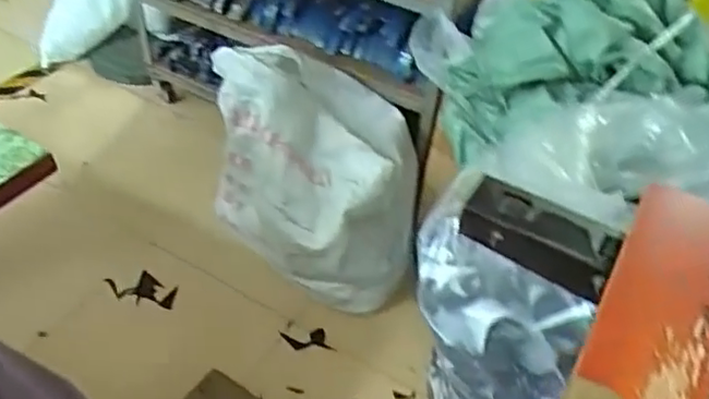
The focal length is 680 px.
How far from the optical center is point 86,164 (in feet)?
6.569

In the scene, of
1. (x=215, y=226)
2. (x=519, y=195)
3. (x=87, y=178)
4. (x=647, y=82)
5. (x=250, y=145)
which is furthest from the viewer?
(x=87, y=178)

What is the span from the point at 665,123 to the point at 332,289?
100.3 cm

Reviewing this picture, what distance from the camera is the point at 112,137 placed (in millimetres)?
2014

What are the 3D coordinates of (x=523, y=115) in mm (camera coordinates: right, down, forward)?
(326, -163, 1316)

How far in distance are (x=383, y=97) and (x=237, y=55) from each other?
0.388m

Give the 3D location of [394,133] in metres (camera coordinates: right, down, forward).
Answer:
(0.103, -0.171, 1.762)

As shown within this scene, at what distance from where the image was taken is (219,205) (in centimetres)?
177.7

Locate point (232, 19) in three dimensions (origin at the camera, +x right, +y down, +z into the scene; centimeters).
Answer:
(-33.5, -49.7, 187.5)

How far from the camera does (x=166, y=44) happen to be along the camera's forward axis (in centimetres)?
210.8

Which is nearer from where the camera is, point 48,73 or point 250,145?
point 250,145

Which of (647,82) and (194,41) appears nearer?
(647,82)

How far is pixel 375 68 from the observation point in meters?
1.762

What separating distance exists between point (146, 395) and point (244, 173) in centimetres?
57.5

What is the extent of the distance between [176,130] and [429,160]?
0.725 m

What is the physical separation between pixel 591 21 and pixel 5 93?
1.718 metres

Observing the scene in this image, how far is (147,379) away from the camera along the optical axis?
63.92 inches

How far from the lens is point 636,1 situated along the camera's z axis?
1256mm

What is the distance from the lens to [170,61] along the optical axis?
2130 millimetres

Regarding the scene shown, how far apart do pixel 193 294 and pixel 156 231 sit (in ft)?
0.753

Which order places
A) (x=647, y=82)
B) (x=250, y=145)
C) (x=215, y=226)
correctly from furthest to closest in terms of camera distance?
1. (x=215, y=226)
2. (x=250, y=145)
3. (x=647, y=82)

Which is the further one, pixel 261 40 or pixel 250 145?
pixel 261 40

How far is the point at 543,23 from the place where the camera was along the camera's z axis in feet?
4.289
